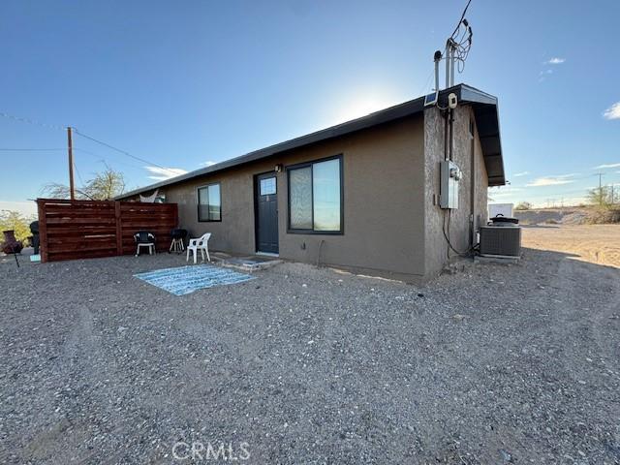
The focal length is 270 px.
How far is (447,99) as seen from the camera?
12.8 feet

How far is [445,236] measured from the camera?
5.18m

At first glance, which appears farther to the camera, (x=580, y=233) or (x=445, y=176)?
(x=580, y=233)

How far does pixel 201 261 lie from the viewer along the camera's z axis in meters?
7.27

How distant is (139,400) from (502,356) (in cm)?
272

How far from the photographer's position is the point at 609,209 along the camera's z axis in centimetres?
2025

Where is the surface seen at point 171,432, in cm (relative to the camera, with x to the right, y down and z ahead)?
(-74, 107, 144)

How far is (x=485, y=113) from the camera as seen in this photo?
6.48 m

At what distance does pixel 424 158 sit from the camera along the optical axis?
4.10 metres

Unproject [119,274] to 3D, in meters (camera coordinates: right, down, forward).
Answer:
(-4.01, 0.89, 5.68)

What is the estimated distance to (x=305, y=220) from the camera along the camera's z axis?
19.0 feet

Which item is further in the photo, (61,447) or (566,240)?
(566,240)

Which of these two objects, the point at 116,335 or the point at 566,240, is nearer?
the point at 116,335

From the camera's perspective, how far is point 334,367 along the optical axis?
2092 mm

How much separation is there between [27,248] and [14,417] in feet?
42.9

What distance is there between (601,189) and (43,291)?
36.2 m

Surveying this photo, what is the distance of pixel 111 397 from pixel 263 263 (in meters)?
4.18

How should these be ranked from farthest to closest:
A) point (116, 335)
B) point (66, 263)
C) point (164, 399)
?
point (66, 263), point (116, 335), point (164, 399)

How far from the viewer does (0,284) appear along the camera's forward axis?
15.9 feet

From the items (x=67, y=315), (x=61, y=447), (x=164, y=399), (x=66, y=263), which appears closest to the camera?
(x=61, y=447)

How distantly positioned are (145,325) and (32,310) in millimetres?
1824

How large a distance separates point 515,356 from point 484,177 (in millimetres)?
8645

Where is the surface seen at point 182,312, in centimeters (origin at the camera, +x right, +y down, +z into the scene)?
(-157, 99, 333)
